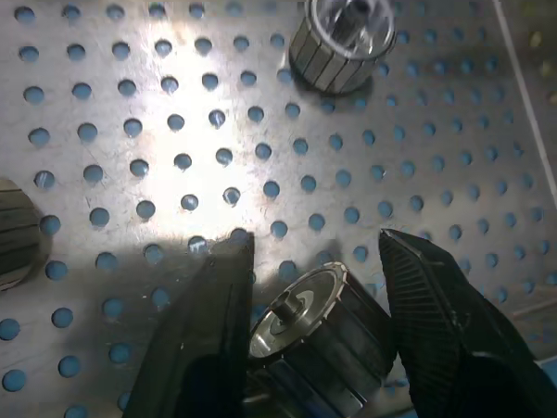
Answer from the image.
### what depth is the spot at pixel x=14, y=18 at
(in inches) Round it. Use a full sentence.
The spot at pixel x=14, y=18 appears at a camera distance of 5 inches.

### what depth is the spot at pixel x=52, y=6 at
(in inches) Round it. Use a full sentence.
The spot at pixel x=52, y=6 appears at a camera distance of 5 inches.

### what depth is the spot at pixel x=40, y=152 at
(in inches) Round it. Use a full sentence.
The spot at pixel x=40, y=152 appears at a camera distance of 5 inches.

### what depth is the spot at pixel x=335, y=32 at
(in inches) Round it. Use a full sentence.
The spot at pixel x=335, y=32 appears at a camera distance of 6 inches.

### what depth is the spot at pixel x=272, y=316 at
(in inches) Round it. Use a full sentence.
The spot at pixel x=272, y=316 appears at a camera distance of 4 inches.

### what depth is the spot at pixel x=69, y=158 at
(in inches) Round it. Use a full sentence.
The spot at pixel x=69, y=158 appears at a camera distance of 5 inches.

